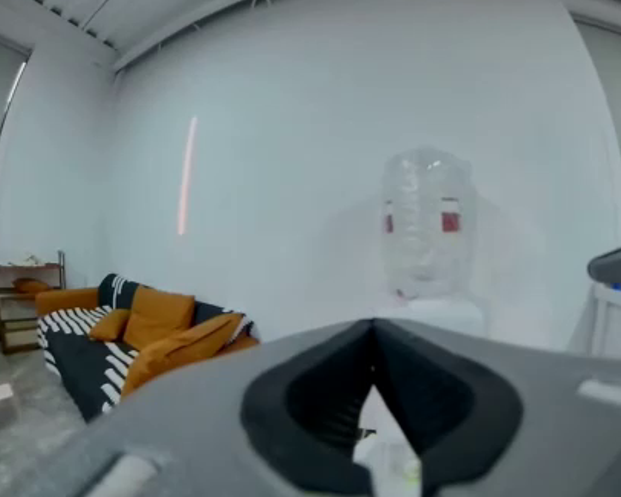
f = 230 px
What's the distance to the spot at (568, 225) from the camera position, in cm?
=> About 62.6 centimeters from the camera.
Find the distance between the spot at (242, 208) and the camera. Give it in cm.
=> I'd estimate 125.6 centimeters.
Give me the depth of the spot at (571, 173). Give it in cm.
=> 59.1 centimeters from the camera.
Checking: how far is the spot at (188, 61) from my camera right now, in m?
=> Roughly 1.505 meters.
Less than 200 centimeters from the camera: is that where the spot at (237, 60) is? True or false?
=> true
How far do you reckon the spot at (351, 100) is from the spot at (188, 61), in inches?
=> They're about 62.2 inches apart.
